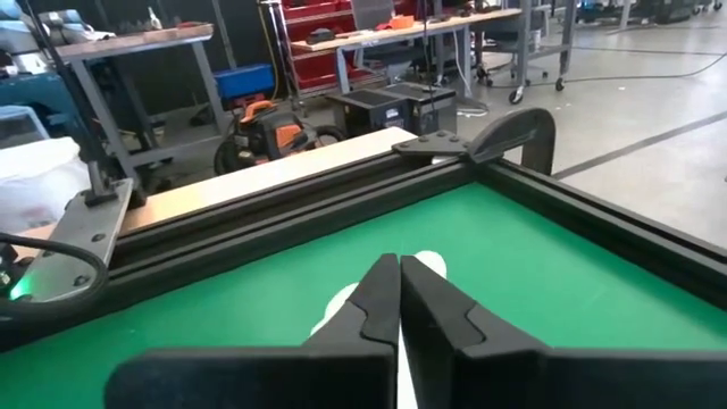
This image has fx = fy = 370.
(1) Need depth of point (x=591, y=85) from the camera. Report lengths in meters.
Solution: approximately 3.186 m
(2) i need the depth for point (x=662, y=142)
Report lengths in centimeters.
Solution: approximately 209.9 cm
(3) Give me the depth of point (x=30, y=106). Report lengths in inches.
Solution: approximately 69.3 in
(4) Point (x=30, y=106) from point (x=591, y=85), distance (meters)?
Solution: approximately 3.902 m
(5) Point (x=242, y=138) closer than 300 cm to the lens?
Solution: yes
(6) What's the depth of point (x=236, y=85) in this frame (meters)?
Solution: approximately 3.295 m
